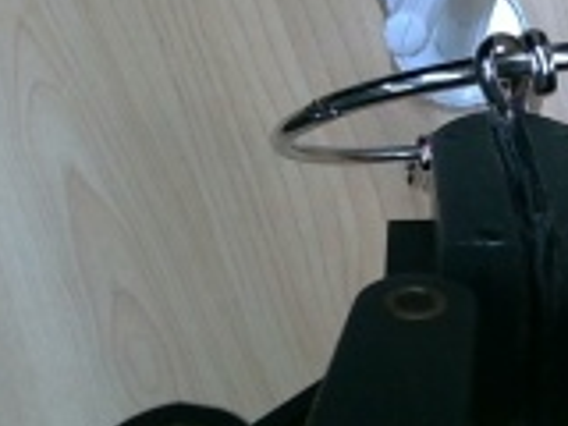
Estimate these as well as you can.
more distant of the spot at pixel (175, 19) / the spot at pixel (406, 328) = spot at pixel (175, 19)
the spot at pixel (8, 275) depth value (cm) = 35.8
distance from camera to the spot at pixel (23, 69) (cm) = 35.7
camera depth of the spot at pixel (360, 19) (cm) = 33.0
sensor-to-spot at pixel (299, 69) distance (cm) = 33.6
